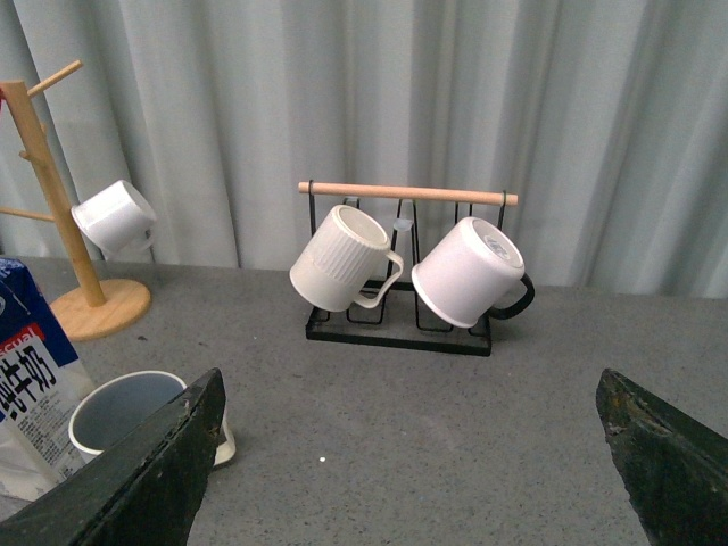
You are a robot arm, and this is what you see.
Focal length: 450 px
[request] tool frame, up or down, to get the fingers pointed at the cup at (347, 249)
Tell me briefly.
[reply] The gripper should go down.
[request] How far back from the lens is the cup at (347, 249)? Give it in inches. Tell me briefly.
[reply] About 19 inches.
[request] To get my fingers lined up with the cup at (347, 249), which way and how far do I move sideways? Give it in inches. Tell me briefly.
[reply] Maybe 1 inch to the left.
